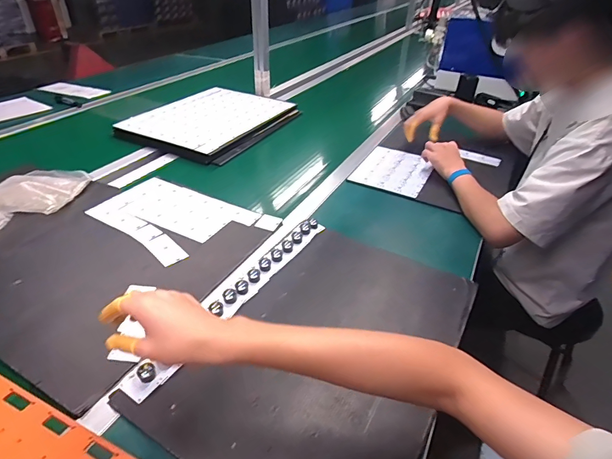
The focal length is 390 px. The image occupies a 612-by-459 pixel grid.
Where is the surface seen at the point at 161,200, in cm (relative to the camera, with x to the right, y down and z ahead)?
(-31.6, -6.4, 85.4)

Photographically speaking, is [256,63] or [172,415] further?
[256,63]

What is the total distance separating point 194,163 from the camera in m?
1.061

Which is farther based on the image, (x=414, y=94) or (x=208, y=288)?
(x=414, y=94)

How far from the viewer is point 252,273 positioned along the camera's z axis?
0.668 metres

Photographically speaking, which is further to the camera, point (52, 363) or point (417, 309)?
point (417, 309)

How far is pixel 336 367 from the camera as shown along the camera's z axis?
39.1 centimetres

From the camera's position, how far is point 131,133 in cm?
109.7

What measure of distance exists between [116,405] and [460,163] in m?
0.848

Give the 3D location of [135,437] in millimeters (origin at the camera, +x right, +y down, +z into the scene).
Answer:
(-202, 247, 463)

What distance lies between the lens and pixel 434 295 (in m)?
0.648

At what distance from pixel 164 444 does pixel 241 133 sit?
0.845 metres

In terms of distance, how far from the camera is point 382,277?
669 millimetres

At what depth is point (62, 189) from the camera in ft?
2.720

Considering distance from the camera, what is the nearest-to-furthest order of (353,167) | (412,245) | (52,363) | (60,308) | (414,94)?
(52,363) < (60,308) < (412,245) < (353,167) < (414,94)

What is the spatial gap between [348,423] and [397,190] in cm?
59.0

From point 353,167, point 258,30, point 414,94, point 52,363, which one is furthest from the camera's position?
point 414,94

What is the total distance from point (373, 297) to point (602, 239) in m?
0.551

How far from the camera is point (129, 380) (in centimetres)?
51.4

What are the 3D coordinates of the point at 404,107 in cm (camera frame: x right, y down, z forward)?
(34.6, -42.8, 136.8)

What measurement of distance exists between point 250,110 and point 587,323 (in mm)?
1139

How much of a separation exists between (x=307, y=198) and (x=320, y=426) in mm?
585

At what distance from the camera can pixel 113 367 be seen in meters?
0.533
